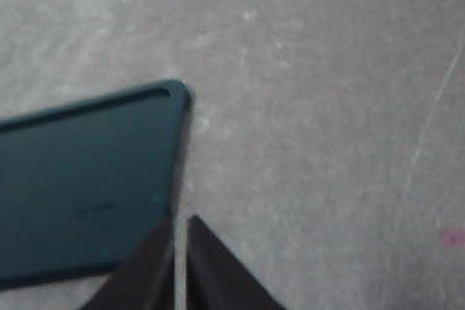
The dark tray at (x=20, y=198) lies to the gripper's left.
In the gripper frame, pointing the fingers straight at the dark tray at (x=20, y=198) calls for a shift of 10.4 centimetres to the left and 11.9 centimetres down.
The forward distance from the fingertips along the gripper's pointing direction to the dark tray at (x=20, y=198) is 21.5 centimetres.
